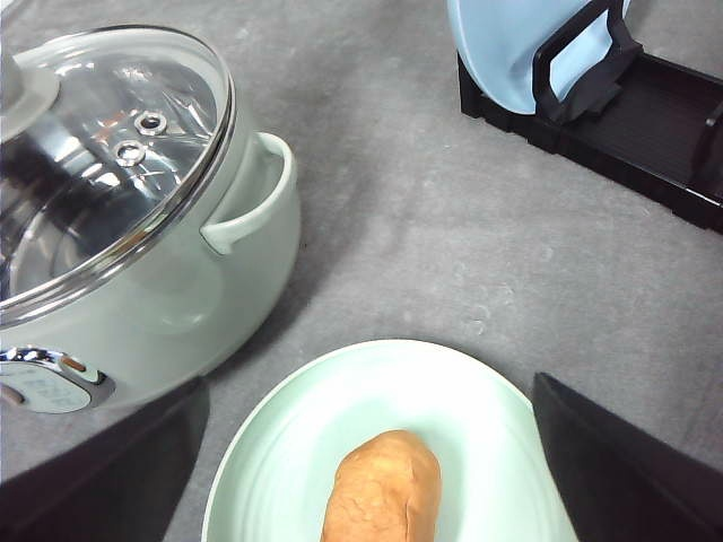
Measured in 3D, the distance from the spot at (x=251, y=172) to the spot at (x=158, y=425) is 8.5 inches.
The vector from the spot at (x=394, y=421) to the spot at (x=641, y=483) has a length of 9.4 inches.
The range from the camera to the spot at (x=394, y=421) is 12.3 inches.
